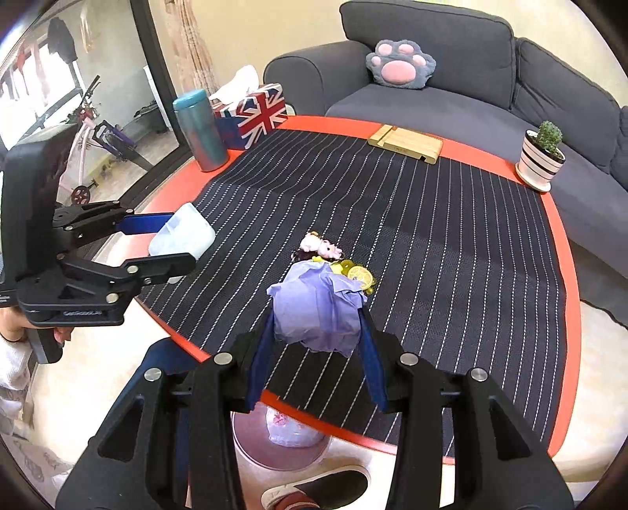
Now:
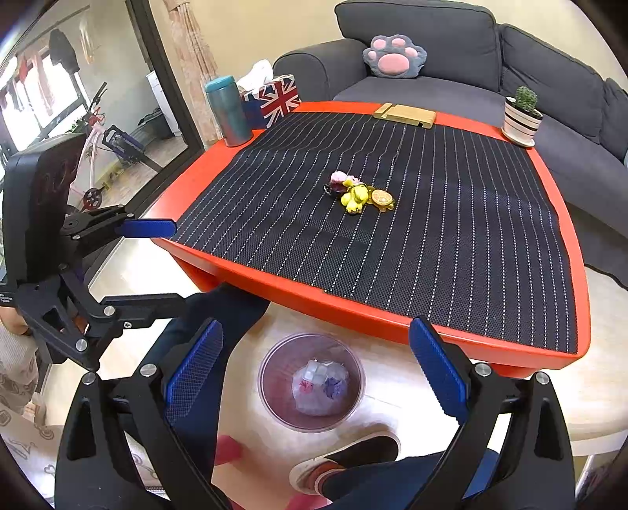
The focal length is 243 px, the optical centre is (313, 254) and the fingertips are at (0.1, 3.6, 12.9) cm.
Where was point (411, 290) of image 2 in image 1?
[372, 412]
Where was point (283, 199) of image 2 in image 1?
[245, 262]
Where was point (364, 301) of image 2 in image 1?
[318, 416]
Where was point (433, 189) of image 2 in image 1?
[427, 261]
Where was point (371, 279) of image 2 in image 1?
[330, 390]
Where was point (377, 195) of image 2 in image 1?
[355, 275]
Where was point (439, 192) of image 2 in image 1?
[434, 266]
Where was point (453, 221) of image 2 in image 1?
[444, 311]
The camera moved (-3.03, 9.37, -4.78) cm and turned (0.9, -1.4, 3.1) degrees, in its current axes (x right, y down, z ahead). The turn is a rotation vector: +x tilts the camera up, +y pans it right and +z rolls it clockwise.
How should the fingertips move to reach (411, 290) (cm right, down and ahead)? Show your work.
Same point in image 1: (372, 412)
Lens distortion: too large to triangulate
Depth by eye ≈ 21.6 cm
Right of the camera ≈ 9.4 cm
Down from the camera ≈ 3.4 cm
From the fingertips = (right, down, depth) − fingertips = (9.4, 3.4, 21.6) − (0.1, 3.6, 12.9) = (9.3, -0.2, 8.7) cm
Is that point where the fingertips would close? no
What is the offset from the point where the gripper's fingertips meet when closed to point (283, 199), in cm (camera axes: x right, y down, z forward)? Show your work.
Same point in image 1: (245, 262)
Lens distortion: small
With the camera's turn undone = (245, 262) rotated by (-0.9, 1.4, -3.1) degrees = (252, 269)
Shift in y = 269 − 199 = 70 px
Pixels from centre = 269 − 254 = 15 px
Depth = (focal length × move down − pixels from centre × move ahead) ÷ shift = (243 × 9.37 − 15 × (-4.78)) ÷ 70 = (2276.91 − (-71.7)) ÷ 70 = 2348.61 ÷ 70 = 33.6 cm
Right of the camera ≈ -4.3 cm
Down from the camera ≈ -7.8 cm
From the fingertips = (right, down, depth) − fingertips = (-4.3, -7.8, 33.6) − (0.1, 3.6, 12.9) = (-4.4, -11.4, 20.7) cm
Is that point where the fingertips would close? no
